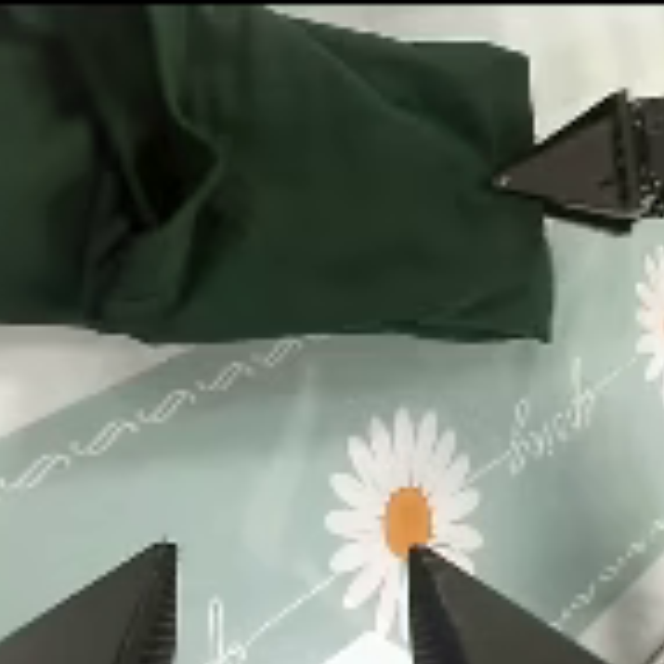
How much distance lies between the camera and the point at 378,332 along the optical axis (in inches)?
22.63

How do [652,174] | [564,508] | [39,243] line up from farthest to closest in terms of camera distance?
[564,508], [652,174], [39,243]

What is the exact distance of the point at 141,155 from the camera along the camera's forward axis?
18.39 inches

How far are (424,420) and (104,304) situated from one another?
0.214 meters

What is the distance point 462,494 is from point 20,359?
0.273m

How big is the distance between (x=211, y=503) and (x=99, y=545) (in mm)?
60

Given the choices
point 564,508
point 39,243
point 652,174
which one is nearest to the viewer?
point 39,243

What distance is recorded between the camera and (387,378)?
1.894 ft

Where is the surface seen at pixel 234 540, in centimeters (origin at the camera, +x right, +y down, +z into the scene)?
(-4.4, 9.4, 49.6)

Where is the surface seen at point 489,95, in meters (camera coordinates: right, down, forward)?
(0.080, -0.121, 0.581)

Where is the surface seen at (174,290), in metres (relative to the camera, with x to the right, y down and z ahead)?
(-0.064, -0.017, 0.453)

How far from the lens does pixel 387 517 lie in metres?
0.567

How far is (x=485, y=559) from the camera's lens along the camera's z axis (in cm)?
61.8

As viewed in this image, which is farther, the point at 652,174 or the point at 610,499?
the point at 610,499

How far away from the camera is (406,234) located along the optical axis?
53.7cm

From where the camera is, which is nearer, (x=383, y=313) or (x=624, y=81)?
(x=383, y=313)

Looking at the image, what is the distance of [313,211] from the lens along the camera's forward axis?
50.2 cm

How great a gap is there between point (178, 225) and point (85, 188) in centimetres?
4.2

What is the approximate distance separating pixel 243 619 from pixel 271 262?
16.1 centimetres

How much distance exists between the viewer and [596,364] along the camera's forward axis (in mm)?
715

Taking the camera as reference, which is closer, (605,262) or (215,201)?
(215,201)

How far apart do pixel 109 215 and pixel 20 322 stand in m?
0.059

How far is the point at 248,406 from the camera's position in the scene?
0.510 meters
